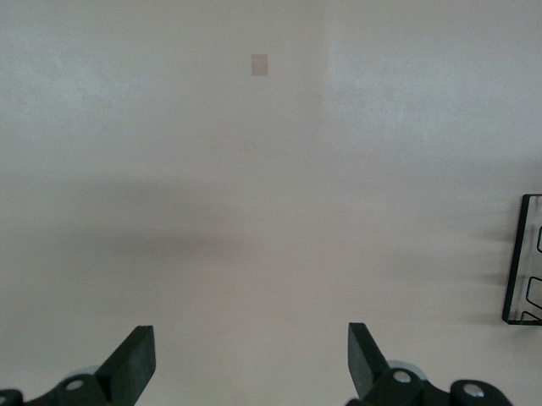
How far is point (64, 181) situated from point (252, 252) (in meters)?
0.32

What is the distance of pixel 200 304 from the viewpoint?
55.6 centimetres

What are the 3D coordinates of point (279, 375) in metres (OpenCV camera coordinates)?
(0.011, 0.303, 0.586)

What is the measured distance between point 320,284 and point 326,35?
1.269 feet

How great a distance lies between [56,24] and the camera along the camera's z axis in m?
0.46

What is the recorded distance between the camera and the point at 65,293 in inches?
21.63

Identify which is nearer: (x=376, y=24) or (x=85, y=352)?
(x=376, y=24)

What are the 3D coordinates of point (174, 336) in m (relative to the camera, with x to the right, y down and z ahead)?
(-0.172, 0.225, 0.568)

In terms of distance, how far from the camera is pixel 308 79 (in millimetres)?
483

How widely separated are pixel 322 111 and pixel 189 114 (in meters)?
0.20

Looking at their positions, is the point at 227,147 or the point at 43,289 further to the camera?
the point at 43,289

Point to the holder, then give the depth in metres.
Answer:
[514, 263], 0.542 metres

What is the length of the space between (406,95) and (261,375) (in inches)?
20.80

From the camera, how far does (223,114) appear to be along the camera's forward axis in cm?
49.2

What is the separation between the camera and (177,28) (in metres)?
0.47

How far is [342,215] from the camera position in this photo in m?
0.53

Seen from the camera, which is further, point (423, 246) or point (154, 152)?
point (423, 246)

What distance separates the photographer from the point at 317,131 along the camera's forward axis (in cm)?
49.9
